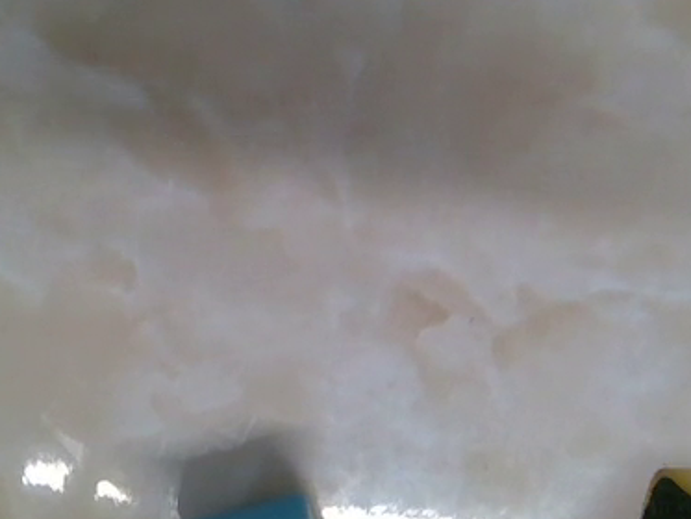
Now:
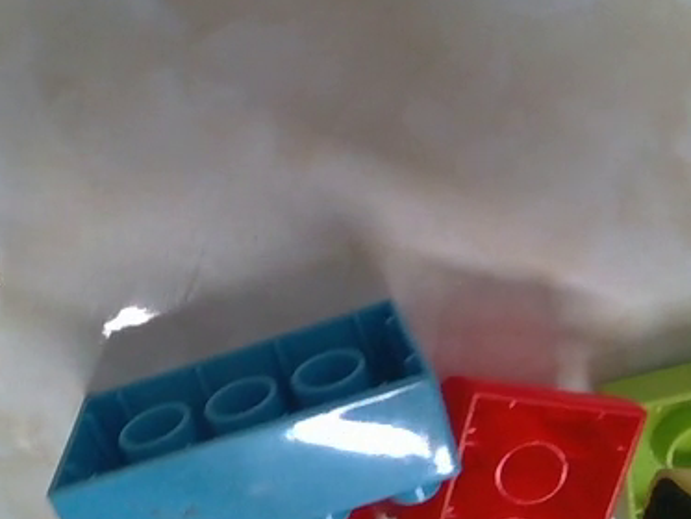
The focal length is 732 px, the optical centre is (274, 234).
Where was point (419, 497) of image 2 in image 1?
out of view
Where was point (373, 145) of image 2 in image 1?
out of view
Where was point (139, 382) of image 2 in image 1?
out of view
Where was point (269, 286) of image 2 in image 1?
out of view
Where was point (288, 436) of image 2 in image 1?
out of view
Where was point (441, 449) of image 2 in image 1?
out of view
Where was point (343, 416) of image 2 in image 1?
out of view
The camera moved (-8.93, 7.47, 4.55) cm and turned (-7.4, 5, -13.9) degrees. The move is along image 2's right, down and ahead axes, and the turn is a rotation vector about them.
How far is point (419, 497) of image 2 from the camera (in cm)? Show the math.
Same point in image 1: out of view, so can't triangulate
Depth by eye: about 12.1 cm
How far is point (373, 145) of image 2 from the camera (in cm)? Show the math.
Same point in image 1: out of view, so can't triangulate
Depth by eye: about 13.2 cm
